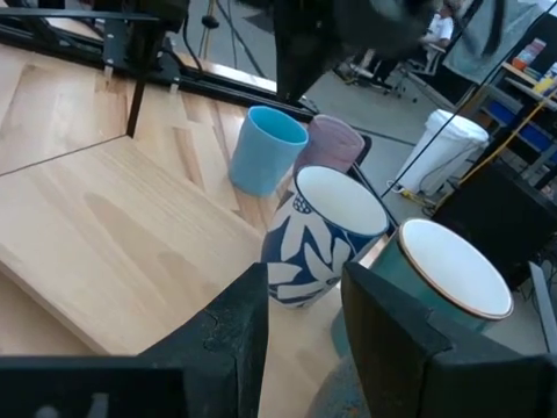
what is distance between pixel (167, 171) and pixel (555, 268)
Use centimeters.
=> 316.7 centimeters
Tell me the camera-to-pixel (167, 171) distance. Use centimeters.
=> 41.9 centimeters
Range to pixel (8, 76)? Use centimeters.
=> 51.3 centimeters
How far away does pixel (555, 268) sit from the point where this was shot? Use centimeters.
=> 271.6 centimeters
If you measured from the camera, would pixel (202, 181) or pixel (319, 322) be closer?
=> pixel (319, 322)
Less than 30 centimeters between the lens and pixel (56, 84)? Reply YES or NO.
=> NO
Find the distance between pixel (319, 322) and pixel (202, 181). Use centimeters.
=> 26.2 centimeters
